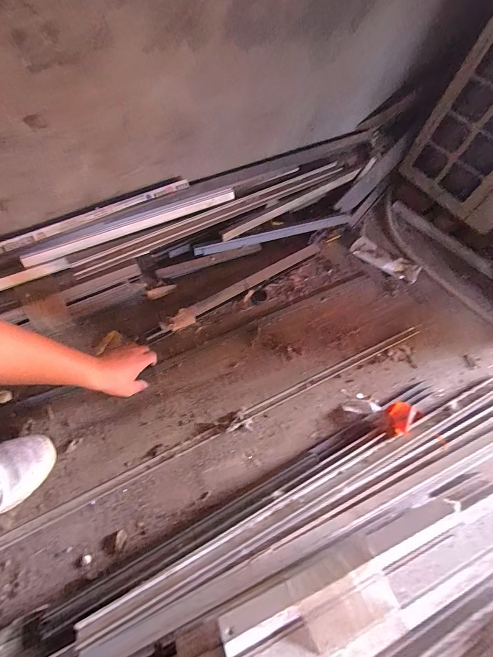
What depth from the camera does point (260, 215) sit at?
81.2 centimetres

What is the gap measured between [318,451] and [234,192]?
24.31 inches

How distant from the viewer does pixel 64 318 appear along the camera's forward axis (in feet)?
2.16

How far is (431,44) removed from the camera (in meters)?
0.74

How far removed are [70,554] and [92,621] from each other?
101mm

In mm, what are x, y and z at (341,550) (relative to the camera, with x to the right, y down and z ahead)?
(127, 301, 513)

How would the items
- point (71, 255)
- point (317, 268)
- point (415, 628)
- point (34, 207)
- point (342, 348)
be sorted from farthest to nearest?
point (317, 268) → point (342, 348) → point (71, 255) → point (34, 207) → point (415, 628)

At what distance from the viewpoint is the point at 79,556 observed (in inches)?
21.76

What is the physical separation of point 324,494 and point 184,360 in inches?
14.23

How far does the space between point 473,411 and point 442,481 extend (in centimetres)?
17.6

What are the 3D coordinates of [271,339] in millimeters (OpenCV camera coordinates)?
(53, 14, 760)

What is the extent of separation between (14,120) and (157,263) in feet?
1.38

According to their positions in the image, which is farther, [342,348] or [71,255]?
[342,348]

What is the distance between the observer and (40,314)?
61.4 cm

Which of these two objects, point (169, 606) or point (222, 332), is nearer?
point (169, 606)

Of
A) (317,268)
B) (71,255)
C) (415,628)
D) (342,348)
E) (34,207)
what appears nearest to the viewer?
(415,628)

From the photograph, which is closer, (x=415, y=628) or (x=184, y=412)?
(x=415, y=628)

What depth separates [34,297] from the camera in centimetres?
61.3

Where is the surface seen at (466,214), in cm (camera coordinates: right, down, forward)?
(61.2, -33.5, 90.4)

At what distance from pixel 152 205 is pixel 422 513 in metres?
0.73

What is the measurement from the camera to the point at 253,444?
0.66m

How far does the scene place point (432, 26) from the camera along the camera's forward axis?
2.272 ft

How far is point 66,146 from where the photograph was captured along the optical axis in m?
0.49
